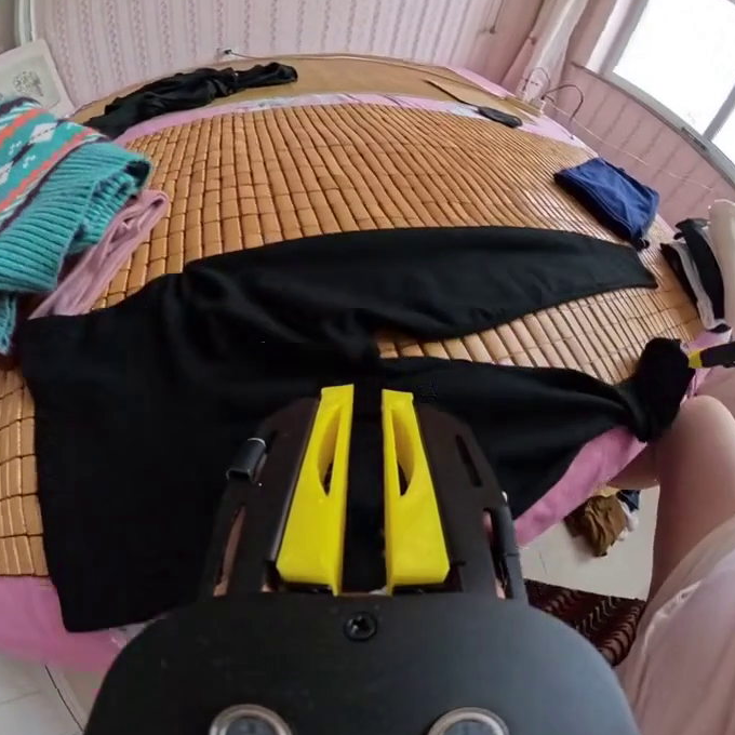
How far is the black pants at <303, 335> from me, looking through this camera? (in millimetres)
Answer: About 297 millimeters.
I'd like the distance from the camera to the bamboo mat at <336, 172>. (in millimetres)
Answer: About 510 millimeters.
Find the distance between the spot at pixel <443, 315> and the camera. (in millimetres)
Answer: About 358 millimeters.
